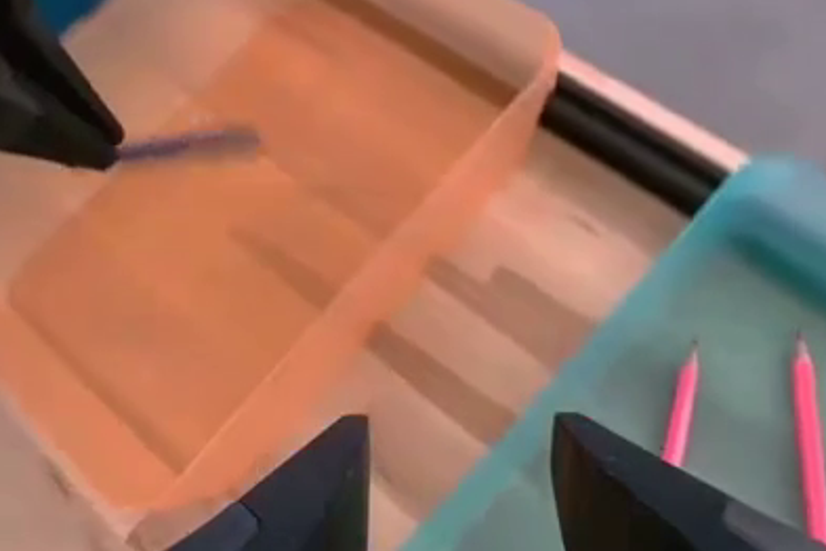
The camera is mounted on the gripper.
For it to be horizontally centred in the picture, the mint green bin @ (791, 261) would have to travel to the left.
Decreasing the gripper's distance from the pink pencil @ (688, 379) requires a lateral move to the right.
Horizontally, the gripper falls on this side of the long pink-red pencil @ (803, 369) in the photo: left
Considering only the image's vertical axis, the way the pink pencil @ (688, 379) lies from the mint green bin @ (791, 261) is down.
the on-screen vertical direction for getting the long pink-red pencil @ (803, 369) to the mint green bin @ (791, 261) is up
